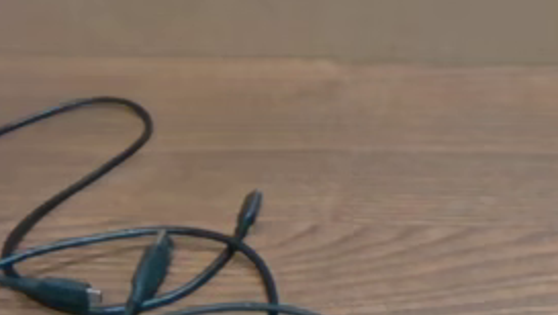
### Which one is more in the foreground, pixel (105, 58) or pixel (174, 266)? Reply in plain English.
Pixel (174, 266) is the nearer one.

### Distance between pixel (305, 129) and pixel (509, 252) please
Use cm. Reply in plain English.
It comes to 20.0 centimetres.

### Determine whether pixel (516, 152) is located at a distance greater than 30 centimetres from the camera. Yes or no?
Yes

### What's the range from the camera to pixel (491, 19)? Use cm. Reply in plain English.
57.8 centimetres or so.

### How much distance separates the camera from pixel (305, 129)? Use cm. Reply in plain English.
Around 51.4 centimetres.

